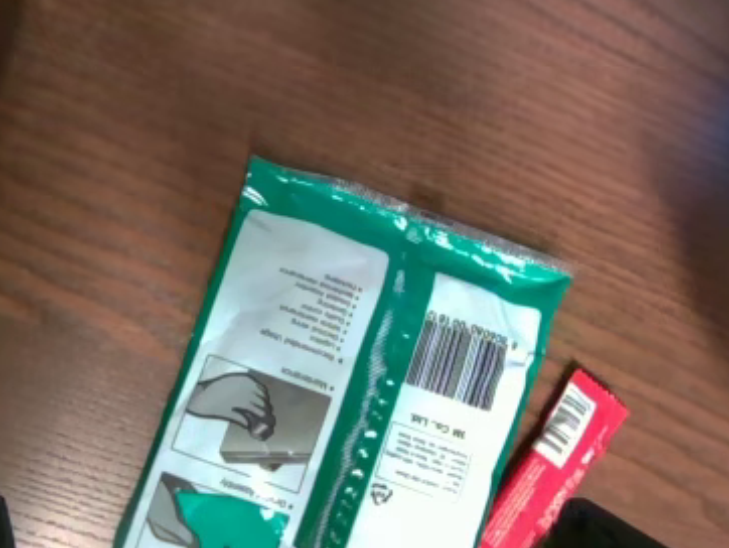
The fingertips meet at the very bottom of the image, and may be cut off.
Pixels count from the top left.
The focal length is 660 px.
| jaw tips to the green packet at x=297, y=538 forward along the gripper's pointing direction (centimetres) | 11.2 |
